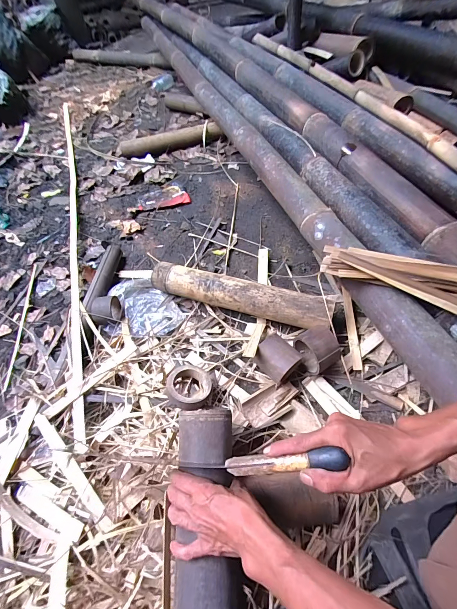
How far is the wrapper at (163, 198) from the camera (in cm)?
104.8
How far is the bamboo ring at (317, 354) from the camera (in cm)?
59.5
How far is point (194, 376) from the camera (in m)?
0.57
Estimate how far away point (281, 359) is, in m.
0.56
